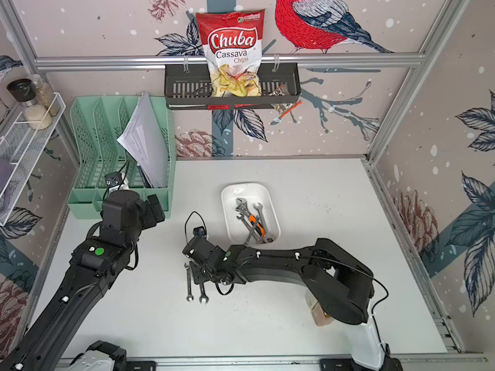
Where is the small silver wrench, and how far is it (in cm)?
(189, 298), 87.7 cm
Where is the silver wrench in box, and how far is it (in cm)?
(252, 229), 101.4 cm
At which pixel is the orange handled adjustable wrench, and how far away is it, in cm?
(241, 206), 107.0 cm
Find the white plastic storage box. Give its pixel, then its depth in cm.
(251, 216), 103.9 cm
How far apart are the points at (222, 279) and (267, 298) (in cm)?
27.8
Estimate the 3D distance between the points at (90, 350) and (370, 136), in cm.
119.4
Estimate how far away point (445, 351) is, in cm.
78.9
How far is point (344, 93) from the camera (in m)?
1.095
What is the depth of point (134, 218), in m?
0.590
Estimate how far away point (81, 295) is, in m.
0.478
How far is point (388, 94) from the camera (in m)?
1.094
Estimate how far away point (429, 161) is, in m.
0.946
